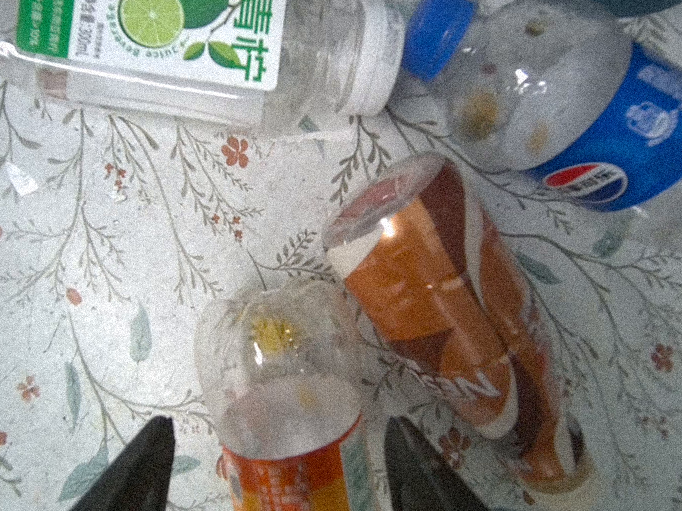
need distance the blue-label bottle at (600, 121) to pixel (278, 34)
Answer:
~12.0 centimetres
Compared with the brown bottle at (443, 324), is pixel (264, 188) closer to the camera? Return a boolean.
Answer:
False
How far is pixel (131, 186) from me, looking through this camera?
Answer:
Close to 14.5 centimetres.
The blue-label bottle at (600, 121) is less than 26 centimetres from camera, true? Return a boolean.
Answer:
True
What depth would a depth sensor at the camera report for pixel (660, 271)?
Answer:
21.9 centimetres from the camera.
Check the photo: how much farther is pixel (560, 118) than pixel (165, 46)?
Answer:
About 2.9 centimetres further away.
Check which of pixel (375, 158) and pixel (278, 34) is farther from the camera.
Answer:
The more distant is pixel (375, 158).
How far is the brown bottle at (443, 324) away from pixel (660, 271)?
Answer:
Looks like 16.9 centimetres.
